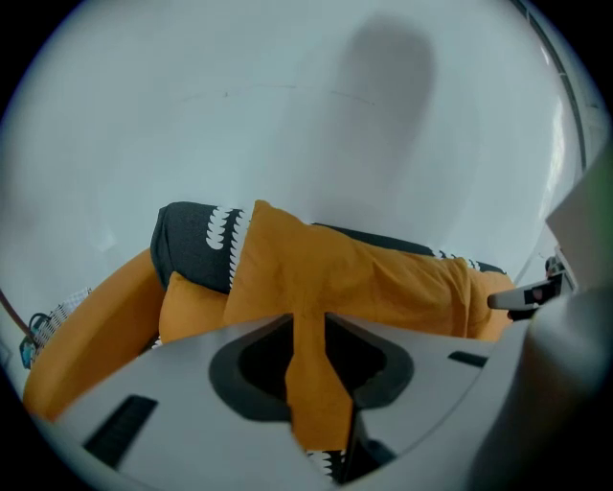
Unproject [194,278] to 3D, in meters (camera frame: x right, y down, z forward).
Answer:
(-0.259, 0.078, 0.282)

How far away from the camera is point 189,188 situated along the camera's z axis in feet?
0.923

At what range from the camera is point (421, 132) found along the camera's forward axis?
0.211 metres

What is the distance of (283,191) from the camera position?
287mm

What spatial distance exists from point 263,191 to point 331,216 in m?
0.155

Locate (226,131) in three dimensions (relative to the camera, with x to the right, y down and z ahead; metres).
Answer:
(-0.166, -0.233, 0.230)

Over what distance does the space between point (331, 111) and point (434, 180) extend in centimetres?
27.1

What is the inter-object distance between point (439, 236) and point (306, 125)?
424 mm

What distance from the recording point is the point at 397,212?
0.969 ft

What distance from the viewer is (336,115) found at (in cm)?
21.6

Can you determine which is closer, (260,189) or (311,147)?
(311,147)

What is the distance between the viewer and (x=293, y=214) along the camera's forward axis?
0.309m

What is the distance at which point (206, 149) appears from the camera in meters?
0.244

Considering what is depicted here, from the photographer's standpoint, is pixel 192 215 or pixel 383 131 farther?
pixel 192 215

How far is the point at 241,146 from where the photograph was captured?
246mm

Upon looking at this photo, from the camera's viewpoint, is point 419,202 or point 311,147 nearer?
point 311,147

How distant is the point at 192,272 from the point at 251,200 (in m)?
0.216

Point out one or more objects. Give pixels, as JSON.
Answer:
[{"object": "cushion", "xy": [364, 277]}]
